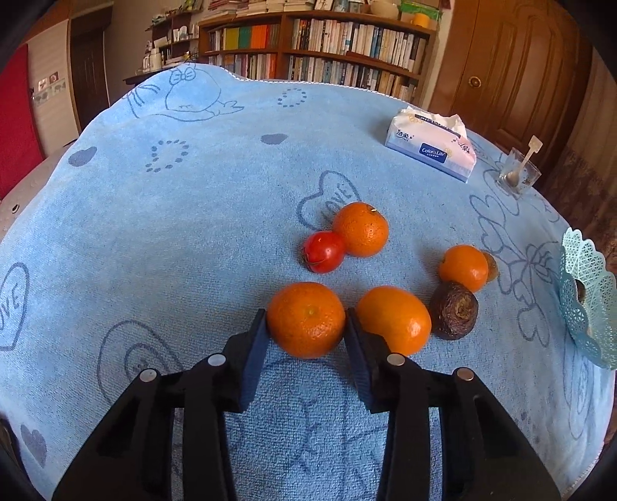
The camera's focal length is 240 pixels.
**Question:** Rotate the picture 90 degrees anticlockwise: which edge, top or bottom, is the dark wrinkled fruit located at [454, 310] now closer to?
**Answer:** top

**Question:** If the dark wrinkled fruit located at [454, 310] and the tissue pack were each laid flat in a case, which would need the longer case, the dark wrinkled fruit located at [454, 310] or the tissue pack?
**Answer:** the tissue pack

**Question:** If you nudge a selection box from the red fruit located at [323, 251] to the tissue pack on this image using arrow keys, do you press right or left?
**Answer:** right

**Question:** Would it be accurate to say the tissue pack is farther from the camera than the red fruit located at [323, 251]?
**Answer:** yes

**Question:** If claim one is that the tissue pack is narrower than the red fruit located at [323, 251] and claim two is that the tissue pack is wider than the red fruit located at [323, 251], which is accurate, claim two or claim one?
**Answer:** claim two

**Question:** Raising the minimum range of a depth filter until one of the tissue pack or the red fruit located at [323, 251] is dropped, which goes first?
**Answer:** the red fruit

